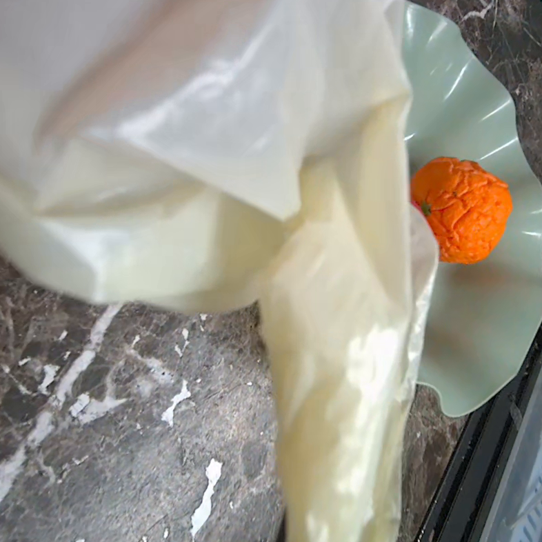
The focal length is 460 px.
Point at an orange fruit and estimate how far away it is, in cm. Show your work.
Pixel: (463, 199)
Edge pixels: (441, 157), (489, 253)
Size in pixels = √((489 - 441)² + (253 - 157)²) = 107 px
Physical size ≈ 6.5 cm
Distance from the camera = focal length × physical size / size in pixels = 460 × 6.5 / 107 = 27.9 cm
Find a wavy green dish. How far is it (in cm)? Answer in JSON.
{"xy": [490, 297], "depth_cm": 32.7}
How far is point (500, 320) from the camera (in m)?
0.314
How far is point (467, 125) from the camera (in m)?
0.340
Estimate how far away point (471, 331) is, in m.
0.310
